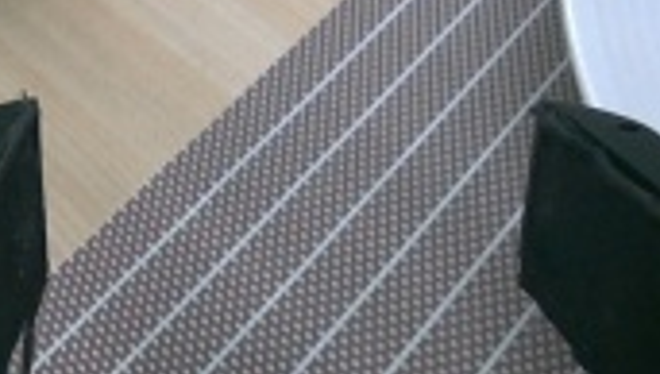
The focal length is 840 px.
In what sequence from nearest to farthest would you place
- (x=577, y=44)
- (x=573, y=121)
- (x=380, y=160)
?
(x=573, y=121), (x=577, y=44), (x=380, y=160)

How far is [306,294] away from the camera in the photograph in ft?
0.557

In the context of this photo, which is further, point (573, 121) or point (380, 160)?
point (380, 160)

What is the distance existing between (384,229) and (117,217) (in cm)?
5.6

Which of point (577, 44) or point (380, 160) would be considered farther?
point (380, 160)

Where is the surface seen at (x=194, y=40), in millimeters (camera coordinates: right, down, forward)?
(-33, -35, 199)

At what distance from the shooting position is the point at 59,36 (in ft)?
0.653

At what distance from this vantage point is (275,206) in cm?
17.9

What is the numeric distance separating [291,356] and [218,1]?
0.091 m

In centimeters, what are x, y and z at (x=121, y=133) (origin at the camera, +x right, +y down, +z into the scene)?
(-4.7, -1.2, 18.6)

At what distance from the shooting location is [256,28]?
0.660 ft

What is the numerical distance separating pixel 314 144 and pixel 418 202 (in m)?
0.026

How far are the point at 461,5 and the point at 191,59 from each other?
66 mm

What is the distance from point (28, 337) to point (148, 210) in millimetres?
36

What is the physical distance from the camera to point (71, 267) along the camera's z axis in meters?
0.170

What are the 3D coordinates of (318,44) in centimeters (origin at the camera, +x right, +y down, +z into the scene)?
(-0.3, -3.4, 19.9)

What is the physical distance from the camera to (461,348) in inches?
6.55

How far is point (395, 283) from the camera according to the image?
0.564 ft

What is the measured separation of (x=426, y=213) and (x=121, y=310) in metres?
0.065

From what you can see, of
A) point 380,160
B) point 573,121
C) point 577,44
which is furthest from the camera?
point 380,160

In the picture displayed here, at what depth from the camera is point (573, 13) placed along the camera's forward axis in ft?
0.518

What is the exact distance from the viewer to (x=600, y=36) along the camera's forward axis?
0.515 feet

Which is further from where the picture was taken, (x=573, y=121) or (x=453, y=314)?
(x=453, y=314)
